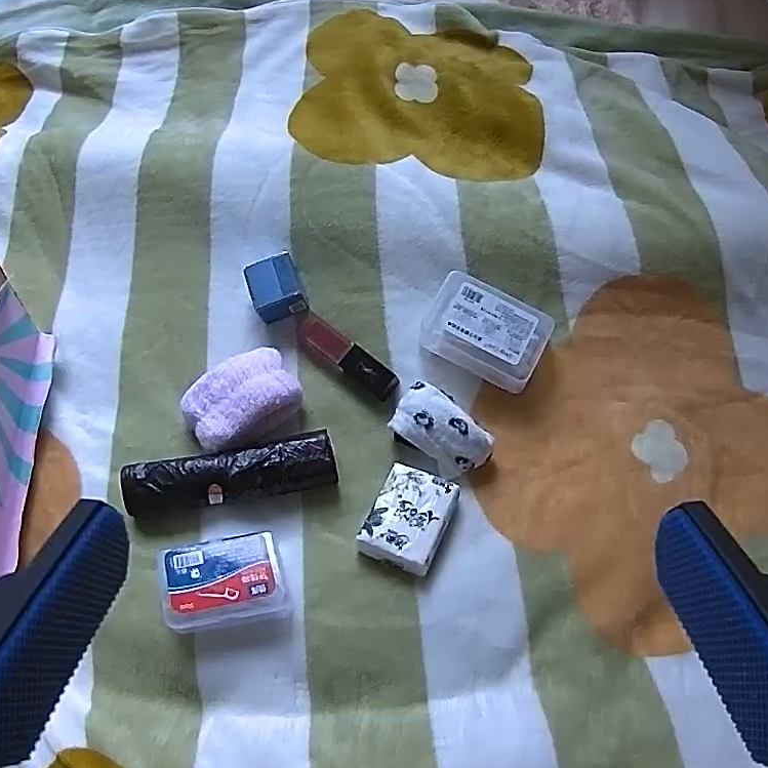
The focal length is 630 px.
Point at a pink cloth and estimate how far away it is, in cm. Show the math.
Position in the image: (242, 395)
Endpoints: (190, 425), (286, 371)
Apparent span = sqrt((286 - 190)^2 + (425 - 371)^2) = 110 px
True span ≈ 7.7 cm
Distance from the camera = focal length * true span / apparent span = 630 * 7.7 / 110 = 44.1 cm
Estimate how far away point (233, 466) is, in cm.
39.2
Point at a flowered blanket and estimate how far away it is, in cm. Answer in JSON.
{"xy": [498, 756], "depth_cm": 28.8}
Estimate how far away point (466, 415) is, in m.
0.409
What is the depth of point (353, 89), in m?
0.574
